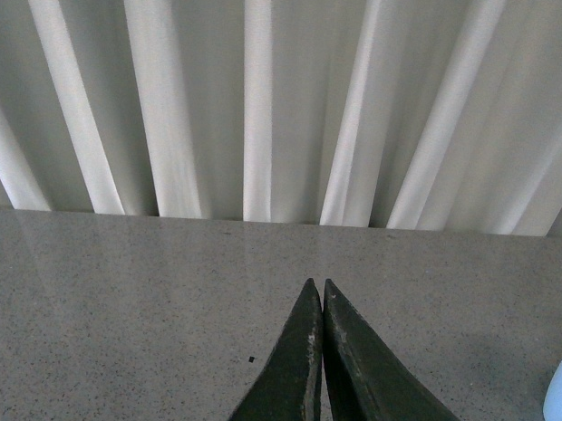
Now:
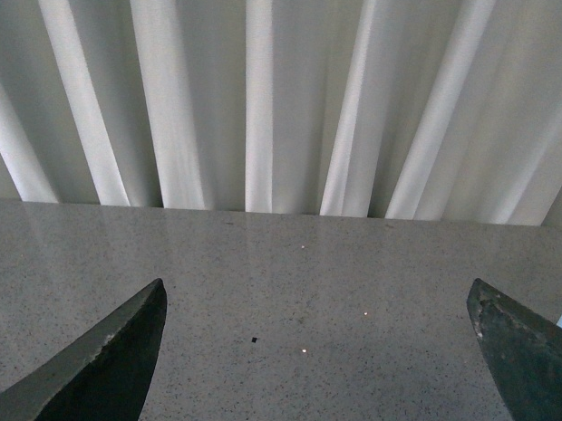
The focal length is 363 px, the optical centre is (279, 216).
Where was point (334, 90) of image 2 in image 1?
[335, 97]
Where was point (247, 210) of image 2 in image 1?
[245, 219]
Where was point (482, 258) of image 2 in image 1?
[487, 271]
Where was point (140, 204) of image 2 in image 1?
[135, 212]
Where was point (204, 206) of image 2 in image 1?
[201, 215]
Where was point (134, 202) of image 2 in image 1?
[129, 210]
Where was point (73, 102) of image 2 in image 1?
[66, 108]
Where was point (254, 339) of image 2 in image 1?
[251, 359]
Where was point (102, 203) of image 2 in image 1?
[96, 211]
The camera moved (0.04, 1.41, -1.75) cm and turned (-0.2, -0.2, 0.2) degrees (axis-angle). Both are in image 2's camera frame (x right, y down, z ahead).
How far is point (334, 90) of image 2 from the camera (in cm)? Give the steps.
Same point in image 1: (335, 97)
Lens distortion: small
Corrected for the turn = (335, 97) rotated by (0.2, 0.2, -0.2) degrees = (336, 95)
Parallax in y = 95 − 90 = 5 px, too small to triangulate
Depth ≈ 55.6 cm
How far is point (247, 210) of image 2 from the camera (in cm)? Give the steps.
Same point in image 1: (245, 219)
Lens distortion: small
Corrected for the turn = (245, 219) rotated by (0.2, 0.2, -0.2) degrees = (246, 218)
Parallax in y = 218 − 210 = 8 px, too small to triangulate
Depth ≈ 66.9 cm
